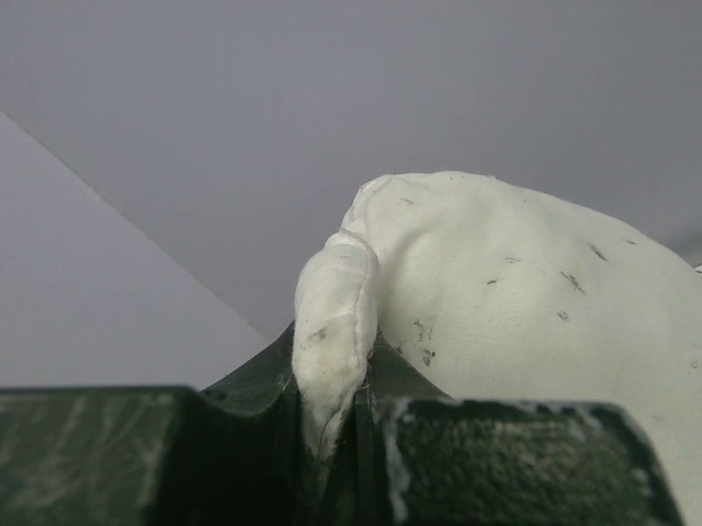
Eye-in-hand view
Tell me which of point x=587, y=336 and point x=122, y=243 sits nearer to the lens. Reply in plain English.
Point x=587, y=336 is the nearer one.
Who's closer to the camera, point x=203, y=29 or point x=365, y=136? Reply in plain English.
Pretty sure it's point x=203, y=29.
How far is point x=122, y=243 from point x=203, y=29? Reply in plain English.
About 0.225 meters, straight-line.
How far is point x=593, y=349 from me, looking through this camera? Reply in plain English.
That's 0.164 meters.
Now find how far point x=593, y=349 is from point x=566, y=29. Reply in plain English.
Estimated: 0.381 meters.
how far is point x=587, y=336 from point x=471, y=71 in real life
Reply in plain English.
Roughly 0.344 meters.
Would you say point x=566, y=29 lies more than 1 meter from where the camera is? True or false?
false
